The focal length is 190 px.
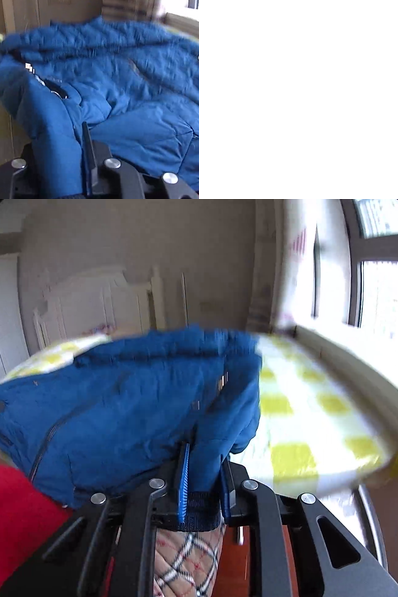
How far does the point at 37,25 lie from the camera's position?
1219 mm

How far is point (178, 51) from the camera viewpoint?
0.418m

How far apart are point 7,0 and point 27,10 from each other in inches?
6.70

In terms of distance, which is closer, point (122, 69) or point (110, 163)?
point (110, 163)

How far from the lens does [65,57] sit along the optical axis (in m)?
0.378

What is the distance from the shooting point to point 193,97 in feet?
0.844

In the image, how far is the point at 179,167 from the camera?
0.569 ft

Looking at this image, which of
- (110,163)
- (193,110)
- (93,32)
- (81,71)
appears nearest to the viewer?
(110,163)

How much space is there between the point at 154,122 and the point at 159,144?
0.098 feet

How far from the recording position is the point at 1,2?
3.282 ft

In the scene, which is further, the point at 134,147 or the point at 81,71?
the point at 81,71

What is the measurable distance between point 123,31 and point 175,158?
38.1 cm

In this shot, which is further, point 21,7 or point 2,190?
point 21,7

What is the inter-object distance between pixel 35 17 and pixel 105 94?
1166 mm

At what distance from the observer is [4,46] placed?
0.386 metres

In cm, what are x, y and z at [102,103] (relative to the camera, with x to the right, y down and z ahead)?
(0.5, 0.6, 24.3)

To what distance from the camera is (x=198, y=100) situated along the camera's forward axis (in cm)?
24.9

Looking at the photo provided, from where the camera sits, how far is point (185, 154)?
0.593 ft

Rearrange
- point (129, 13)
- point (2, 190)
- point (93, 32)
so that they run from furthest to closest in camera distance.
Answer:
point (129, 13)
point (93, 32)
point (2, 190)

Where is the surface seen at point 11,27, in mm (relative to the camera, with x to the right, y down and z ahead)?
(-587, -492, 1116)

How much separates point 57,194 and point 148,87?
0.810 feet

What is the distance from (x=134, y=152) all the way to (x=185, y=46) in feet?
1.178

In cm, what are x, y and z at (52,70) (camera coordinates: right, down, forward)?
(-8.5, -5.2, 33.2)
